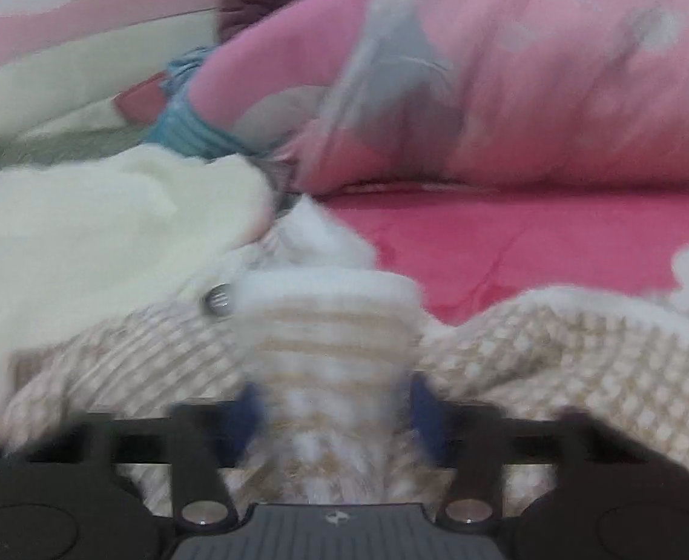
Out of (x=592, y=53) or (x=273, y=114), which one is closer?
(x=592, y=53)

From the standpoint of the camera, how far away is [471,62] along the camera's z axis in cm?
41.5

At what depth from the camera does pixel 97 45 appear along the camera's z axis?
962 millimetres

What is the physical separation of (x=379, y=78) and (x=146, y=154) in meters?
0.324

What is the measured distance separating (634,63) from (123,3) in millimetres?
1283

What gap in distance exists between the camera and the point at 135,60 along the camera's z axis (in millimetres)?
1052

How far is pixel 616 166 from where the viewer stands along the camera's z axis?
0.405 metres

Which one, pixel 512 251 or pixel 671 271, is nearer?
pixel 671 271

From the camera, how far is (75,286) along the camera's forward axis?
38.9 centimetres

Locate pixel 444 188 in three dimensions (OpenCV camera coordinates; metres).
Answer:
(0.120, -0.110, 0.534)

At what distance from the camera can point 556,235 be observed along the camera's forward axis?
390 mm

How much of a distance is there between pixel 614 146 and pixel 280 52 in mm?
400

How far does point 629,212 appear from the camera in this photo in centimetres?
38.9

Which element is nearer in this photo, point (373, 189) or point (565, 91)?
point (565, 91)

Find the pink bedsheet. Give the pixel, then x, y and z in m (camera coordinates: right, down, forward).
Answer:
[553, 246], at (0.187, -0.030, 0.378)

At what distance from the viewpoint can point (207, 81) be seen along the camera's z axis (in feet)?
1.852

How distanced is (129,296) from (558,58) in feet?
1.558

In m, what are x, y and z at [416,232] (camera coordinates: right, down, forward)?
(0.074, -0.048, 0.460)
